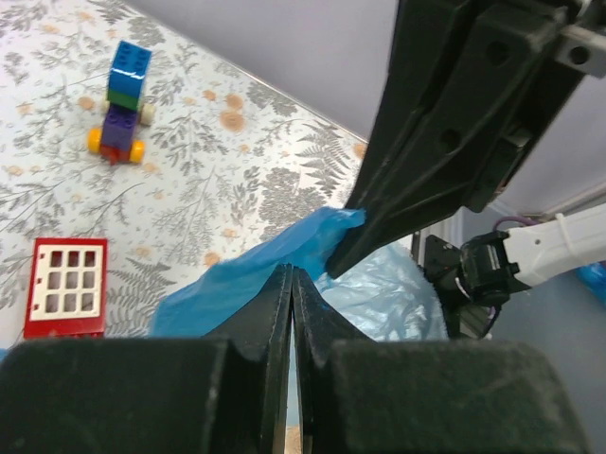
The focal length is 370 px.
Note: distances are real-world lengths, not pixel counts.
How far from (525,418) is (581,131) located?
0.772 metres

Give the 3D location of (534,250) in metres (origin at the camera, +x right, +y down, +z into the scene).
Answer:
(0.285, 0.024, 0.438)

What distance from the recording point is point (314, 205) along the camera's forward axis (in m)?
0.562

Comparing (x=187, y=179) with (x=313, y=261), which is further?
(x=187, y=179)

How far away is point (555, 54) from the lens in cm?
12.6

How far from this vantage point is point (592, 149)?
641mm

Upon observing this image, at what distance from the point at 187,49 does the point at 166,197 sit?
0.926ft

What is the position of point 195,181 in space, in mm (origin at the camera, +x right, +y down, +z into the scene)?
(-133, -66, 494)

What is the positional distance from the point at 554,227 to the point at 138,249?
48.1 cm

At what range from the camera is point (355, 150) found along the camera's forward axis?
657 millimetres

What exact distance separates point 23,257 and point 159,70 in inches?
13.02

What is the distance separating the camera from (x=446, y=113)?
139 millimetres

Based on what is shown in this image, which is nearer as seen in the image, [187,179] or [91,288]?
[91,288]

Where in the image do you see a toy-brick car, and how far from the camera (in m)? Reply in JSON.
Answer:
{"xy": [121, 106], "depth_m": 0.407}

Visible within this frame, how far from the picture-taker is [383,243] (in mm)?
183

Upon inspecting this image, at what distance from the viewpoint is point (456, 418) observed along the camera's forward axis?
1.17 inches

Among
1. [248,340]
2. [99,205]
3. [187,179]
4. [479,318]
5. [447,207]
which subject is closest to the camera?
[248,340]

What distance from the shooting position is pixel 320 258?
17.3cm

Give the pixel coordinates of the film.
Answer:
[246, 279]
